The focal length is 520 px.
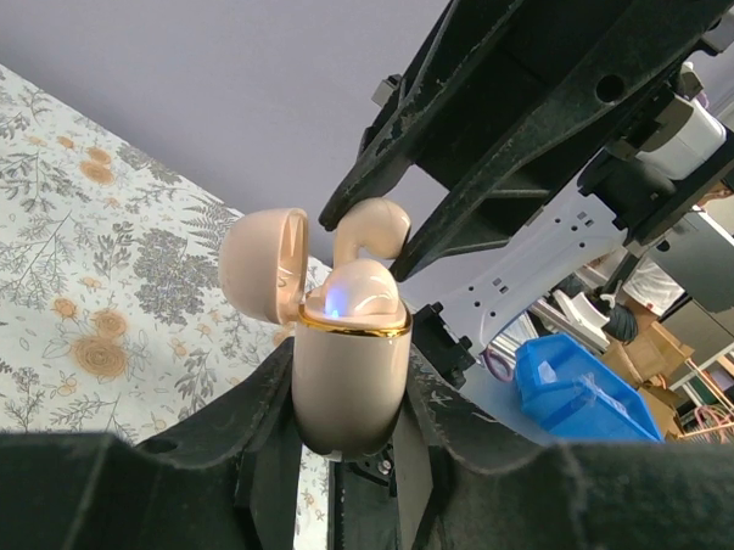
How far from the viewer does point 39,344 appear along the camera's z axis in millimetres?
401

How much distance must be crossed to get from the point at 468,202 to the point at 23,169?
1.828ft

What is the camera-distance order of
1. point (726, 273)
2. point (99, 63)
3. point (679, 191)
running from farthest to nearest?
point (726, 273) > point (99, 63) > point (679, 191)

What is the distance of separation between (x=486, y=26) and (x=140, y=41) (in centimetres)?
66.4

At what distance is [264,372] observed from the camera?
0.367 ft

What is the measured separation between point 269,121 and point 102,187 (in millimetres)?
253

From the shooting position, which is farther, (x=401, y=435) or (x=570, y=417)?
(x=570, y=417)

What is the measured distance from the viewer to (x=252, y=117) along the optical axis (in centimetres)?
74.2

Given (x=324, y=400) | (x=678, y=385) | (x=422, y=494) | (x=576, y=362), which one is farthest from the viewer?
(x=678, y=385)

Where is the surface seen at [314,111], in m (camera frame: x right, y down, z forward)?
(-0.075, -0.232, 0.745)

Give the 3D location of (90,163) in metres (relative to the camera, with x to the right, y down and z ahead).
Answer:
(-0.332, -0.133, 0.618)

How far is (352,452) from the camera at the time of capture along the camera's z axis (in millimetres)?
96

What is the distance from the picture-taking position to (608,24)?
6.27 inches

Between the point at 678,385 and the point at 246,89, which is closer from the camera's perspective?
the point at 246,89

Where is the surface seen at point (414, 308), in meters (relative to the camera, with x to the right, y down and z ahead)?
(0.082, 0.059, 0.914)

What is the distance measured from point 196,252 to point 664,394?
11.131ft

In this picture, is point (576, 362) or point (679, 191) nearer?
point (679, 191)

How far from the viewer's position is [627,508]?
1.24 inches

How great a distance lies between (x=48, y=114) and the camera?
63.4 cm

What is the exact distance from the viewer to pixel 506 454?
7.2cm

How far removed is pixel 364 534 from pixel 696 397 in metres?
4.220

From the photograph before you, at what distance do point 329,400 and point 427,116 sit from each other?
0.090 meters

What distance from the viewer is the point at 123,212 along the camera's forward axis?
0.591 meters
